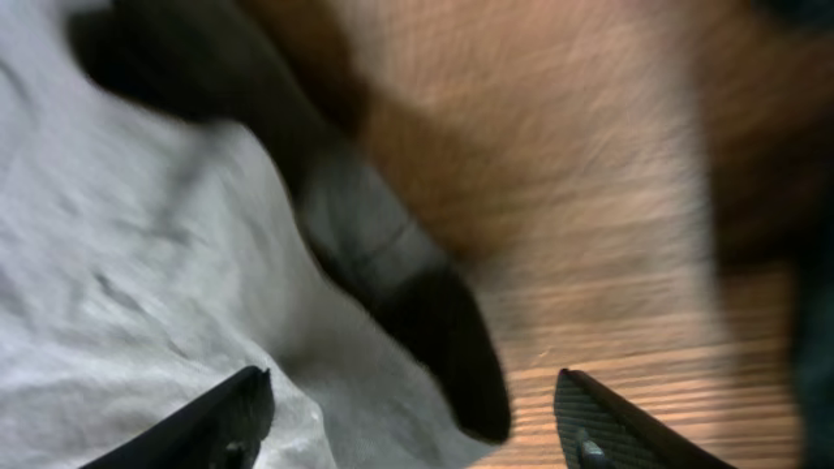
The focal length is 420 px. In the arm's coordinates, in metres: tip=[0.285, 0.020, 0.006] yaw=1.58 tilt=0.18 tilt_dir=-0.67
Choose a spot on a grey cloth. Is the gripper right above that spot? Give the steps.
Grey cloth: pixel (166, 291)
Going straight down, the gripper lands at: (419, 337)
Error right in the image: about -0.067 m
Error up in the image: about 0.008 m
Image right, in the arm's axes = (cos(yaw), sin(yaw)) = (cos(1.58), sin(1.58)) = (-0.009, 1.000)
Image up, in the arm's axes = (-sin(yaw), cos(yaw)) = (-1.000, -0.009)
Move = error right * image right + error up * image up = -0.067 * (-0.009, 1.000) + 0.008 * (-1.000, -0.009) = (-0.007, -0.067) m
Goal = tip + move = (0.285, 0.020) + (-0.007, -0.067) = (0.278, -0.047) m
Distance to move = sqrt((-0.007)^2 + (-0.067)^2) = 0.067 m
Lined up (within 0.02 m)? 0.067 >= 0.02, so no
